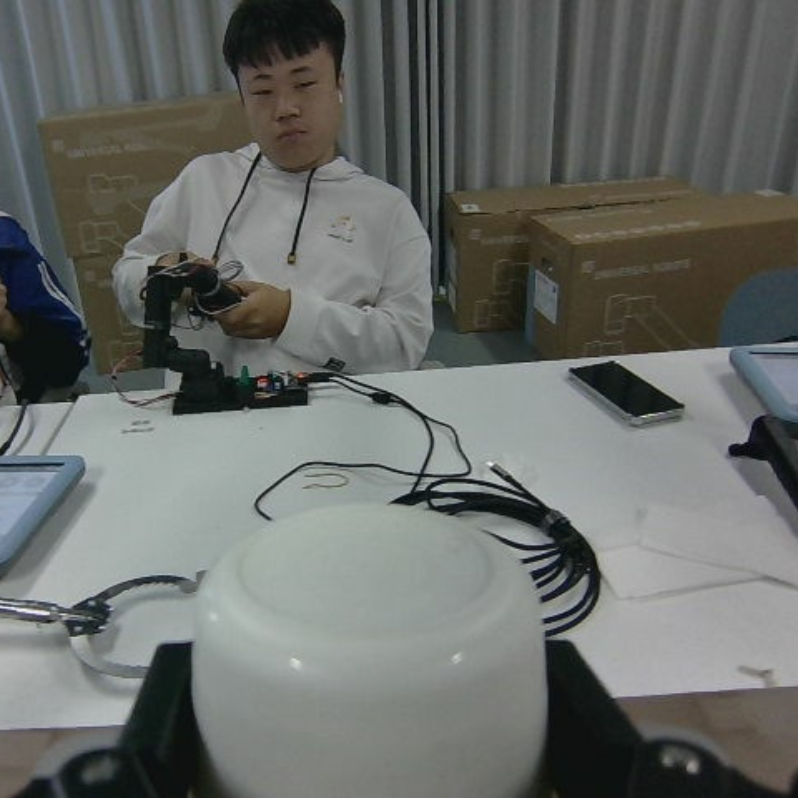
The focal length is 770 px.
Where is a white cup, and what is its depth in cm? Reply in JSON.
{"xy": [366, 655], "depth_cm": 10.6}
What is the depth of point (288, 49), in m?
1.225
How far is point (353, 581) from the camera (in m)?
0.124
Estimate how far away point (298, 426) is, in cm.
104.4
